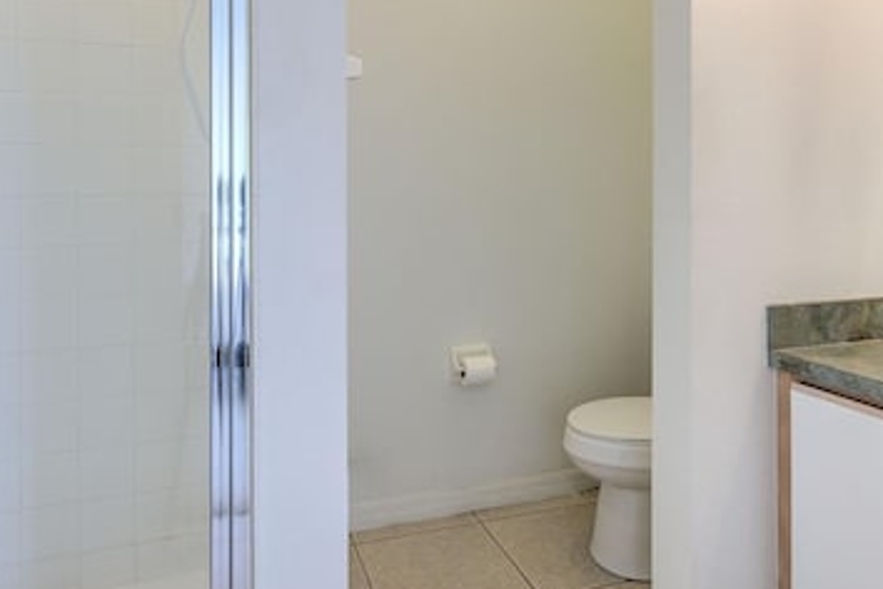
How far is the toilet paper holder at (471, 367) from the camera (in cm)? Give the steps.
Endpoints: (450, 363), (498, 363)
True span ≈ 16.3 cm
Span in pixels = 498 - 450 = 48 px
Focal length ≈ 700 px
Distance from the camera = focal length × true span / span in pixels = 700 × 16.3 / 48 = 237.7 cm
